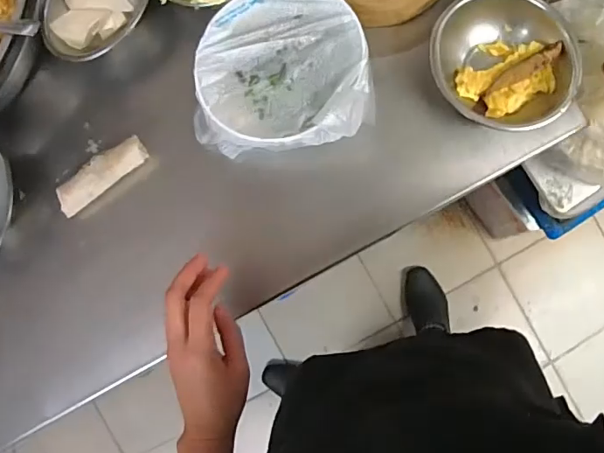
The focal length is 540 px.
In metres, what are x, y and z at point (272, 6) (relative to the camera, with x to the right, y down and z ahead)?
(-0.039, -0.215, 0.508)

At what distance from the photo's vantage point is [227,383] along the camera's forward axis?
17.22 inches

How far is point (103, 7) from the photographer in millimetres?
565

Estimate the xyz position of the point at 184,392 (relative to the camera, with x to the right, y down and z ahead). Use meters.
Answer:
(-0.106, 0.138, 0.438)

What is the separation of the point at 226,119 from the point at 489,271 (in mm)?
988

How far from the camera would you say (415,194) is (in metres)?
0.56

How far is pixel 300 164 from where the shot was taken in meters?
0.58

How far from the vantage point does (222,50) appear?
0.51 m

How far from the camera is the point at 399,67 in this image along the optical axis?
552mm

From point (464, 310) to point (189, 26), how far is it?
0.99 m

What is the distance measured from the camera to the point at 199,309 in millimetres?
434

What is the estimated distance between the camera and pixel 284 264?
1.893 feet

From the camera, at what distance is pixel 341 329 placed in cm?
135.9

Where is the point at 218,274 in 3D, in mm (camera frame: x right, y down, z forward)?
(-73, 41, 458)
